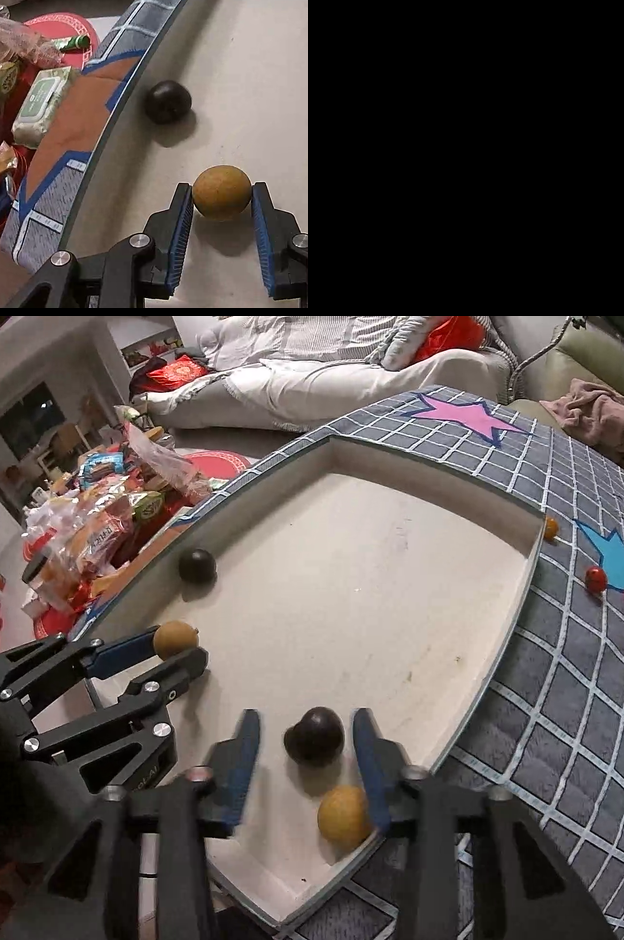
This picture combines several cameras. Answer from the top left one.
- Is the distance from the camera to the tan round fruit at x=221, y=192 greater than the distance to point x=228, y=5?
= Nope.
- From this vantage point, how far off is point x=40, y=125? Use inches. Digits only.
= 15.9
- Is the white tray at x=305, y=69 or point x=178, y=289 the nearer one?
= point x=178, y=289
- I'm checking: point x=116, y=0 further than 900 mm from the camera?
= Yep.
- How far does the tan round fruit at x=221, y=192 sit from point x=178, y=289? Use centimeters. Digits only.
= 5.5
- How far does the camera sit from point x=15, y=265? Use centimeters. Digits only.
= 15.1
